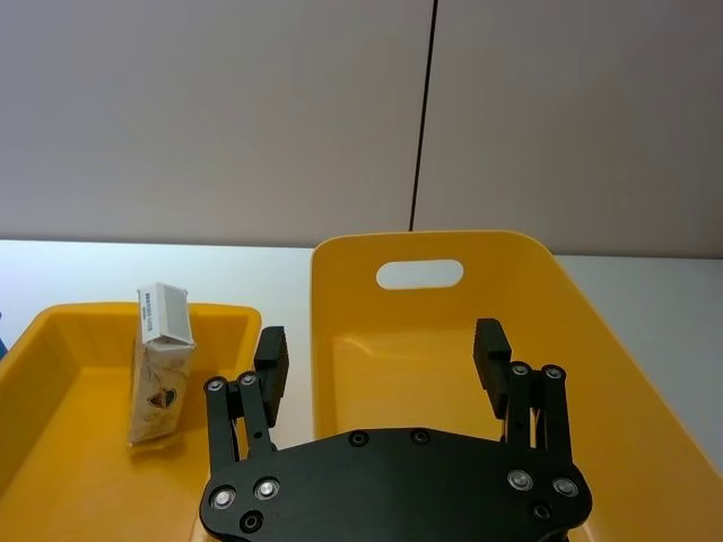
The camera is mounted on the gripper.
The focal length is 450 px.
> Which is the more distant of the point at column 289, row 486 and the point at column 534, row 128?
the point at column 534, row 128
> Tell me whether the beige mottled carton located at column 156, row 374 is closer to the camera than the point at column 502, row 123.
yes
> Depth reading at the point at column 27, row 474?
322 mm
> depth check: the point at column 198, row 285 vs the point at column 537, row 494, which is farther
the point at column 198, row 285
